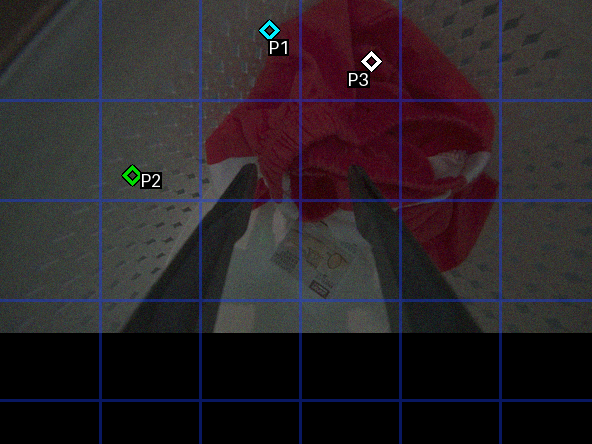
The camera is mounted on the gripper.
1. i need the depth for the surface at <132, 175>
10 centimetres
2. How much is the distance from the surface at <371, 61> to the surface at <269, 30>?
6 centimetres
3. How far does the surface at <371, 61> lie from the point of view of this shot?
13 centimetres
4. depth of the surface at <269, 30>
12 centimetres
